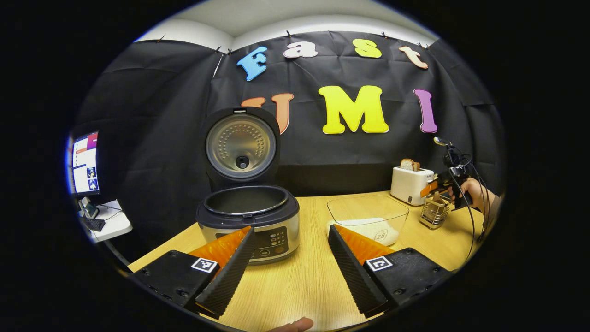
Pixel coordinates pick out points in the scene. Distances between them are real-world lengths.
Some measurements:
dist the spot at pixel (205, 113) to the spot at pixel (255, 225) = 95.3 centimeters.
camera range gap the spot at pixel (192, 158) over the spot at pixel (255, 225) = 53.9 centimeters.
viewer distance to the spot at pixel (395, 82) = 50.3 centimeters.
the spot at pixel (395, 82) distance from the spot at pixel (174, 143) = 130.5 centimeters.
3D distance between the spot at pixel (230, 68) and the spot at pixel (233, 166) = 98.6 centimeters.
the spot at pixel (230, 68) range from camera = 78.4 centimeters.
closest between the spot at pixel (174, 143) and the spot at pixel (205, 113) = The spot at pixel (174, 143).
the spot at pixel (233, 166) depth value = 39.1 centimeters.
